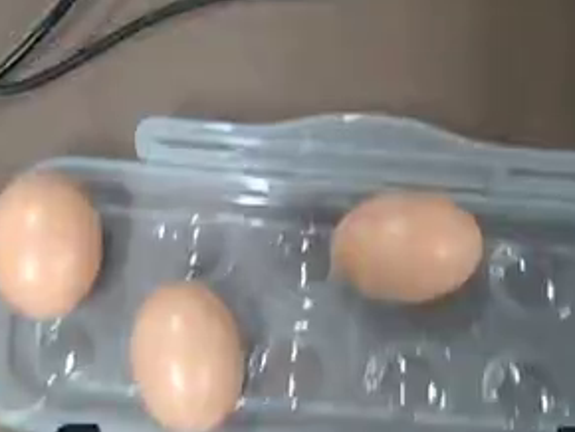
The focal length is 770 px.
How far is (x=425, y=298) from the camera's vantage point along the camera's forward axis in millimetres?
305

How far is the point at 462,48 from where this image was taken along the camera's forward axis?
1.104ft

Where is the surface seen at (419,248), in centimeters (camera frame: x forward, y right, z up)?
(29.3, 5.1, -1.2)

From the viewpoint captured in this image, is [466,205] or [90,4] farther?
[90,4]

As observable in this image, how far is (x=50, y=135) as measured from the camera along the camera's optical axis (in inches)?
13.89

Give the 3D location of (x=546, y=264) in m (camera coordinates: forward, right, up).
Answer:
(0.314, 0.109, -0.020)

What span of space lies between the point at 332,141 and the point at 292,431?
12.1cm

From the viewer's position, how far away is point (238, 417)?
318 millimetres

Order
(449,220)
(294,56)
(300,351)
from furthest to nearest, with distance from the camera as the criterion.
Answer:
(294,56) > (300,351) > (449,220)

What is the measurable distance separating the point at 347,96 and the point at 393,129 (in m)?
0.03

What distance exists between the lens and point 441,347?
315mm

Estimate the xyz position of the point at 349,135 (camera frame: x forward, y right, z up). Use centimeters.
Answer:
(33.0, 2.7, 3.5)

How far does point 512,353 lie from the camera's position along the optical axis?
12.23 inches

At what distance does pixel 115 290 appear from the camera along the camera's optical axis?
333 millimetres

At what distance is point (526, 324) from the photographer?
0.31m

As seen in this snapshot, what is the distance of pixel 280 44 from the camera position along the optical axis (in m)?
0.35

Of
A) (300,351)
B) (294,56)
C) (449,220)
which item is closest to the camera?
(449,220)

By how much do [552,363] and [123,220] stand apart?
7.45 inches

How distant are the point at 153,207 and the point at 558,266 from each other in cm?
17.3

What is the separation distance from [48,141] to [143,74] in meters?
0.05

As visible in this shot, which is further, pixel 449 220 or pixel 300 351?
pixel 300 351

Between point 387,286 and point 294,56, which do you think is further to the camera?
point 294,56
